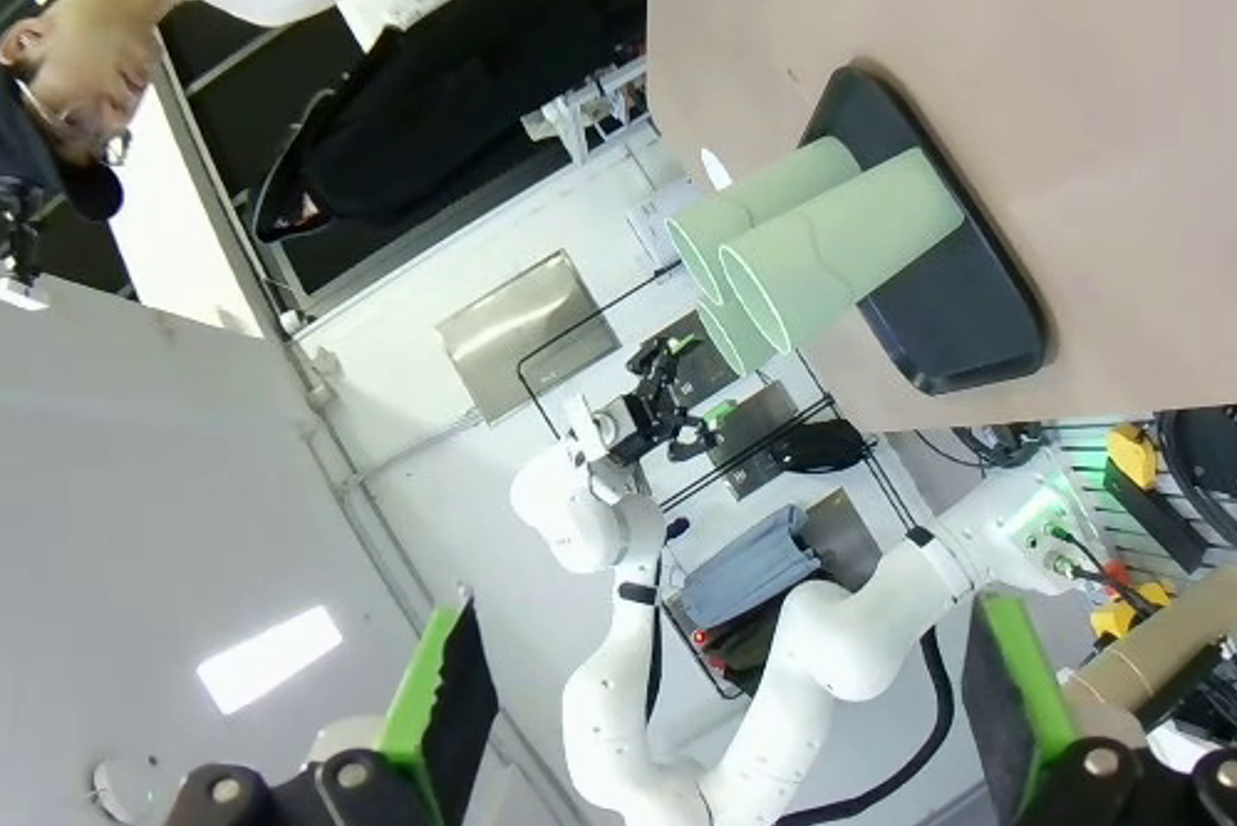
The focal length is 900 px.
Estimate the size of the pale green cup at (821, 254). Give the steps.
Actual size ≈ 16.3 cm
Opposite edges: (743, 307), (937, 178)
Apparent size = sqrt((937 - 743)^2 + (307 - 178)^2) = 233 px
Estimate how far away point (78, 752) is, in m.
1.493
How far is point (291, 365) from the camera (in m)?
4.213
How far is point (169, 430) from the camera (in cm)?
271.4
